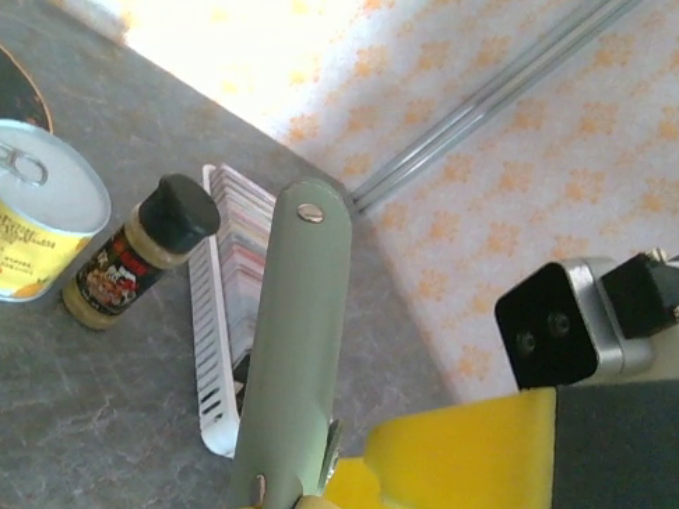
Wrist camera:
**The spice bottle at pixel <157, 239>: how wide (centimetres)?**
Roughly 3.3 centimetres

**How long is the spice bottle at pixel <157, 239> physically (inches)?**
Roughly 4.3 inches

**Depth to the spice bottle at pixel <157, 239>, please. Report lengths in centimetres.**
Roughly 29.5 centimetres

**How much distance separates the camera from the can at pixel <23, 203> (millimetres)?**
Roughly 265 millimetres

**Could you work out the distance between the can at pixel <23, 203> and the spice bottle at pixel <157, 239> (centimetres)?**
Roughly 6.7 centimetres

